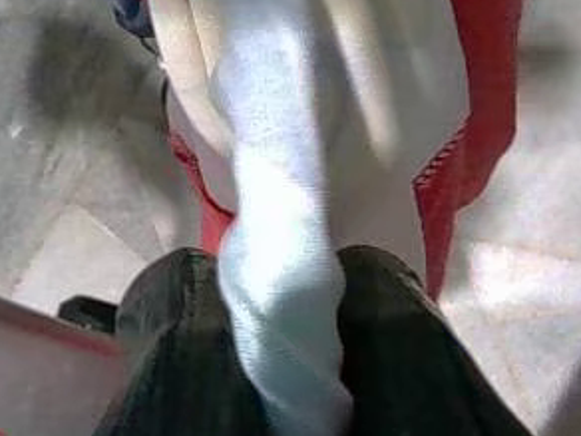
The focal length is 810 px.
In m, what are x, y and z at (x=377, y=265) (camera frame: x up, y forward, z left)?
(-0.005, 0.075, -0.008)

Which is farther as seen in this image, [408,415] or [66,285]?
[66,285]

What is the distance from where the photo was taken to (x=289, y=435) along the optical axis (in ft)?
0.211

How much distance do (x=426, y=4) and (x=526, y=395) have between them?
2.265ft

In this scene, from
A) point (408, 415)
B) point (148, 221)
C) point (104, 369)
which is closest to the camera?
point (408, 415)

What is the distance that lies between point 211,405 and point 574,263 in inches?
28.94

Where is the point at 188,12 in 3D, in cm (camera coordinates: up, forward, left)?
(2.3, 9.1, 1.2)

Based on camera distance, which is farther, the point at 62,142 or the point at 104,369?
the point at 62,142

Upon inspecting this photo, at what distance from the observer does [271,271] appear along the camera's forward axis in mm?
68

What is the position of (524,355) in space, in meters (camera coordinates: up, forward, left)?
(-0.125, 0.738, -0.208)

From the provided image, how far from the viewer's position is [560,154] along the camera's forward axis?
768mm

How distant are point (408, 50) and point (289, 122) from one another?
25 millimetres

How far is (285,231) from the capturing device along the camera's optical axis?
0.069 meters

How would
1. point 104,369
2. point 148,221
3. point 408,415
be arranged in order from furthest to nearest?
1. point 148,221
2. point 104,369
3. point 408,415

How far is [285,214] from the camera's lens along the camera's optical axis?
0.070 meters

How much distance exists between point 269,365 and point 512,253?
720 mm

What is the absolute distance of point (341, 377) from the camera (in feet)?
0.224

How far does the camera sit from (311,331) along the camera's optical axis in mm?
67

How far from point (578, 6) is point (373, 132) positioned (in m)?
0.774

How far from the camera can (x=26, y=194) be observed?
84.5 cm

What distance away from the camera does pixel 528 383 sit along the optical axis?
28.88 inches
